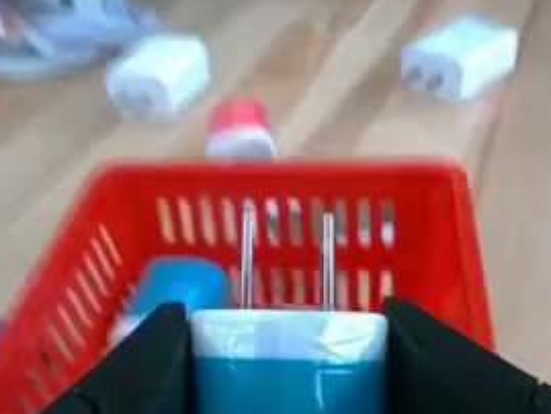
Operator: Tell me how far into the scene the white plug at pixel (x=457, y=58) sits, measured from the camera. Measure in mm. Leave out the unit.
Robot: 317
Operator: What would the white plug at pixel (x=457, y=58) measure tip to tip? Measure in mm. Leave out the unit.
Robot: 58
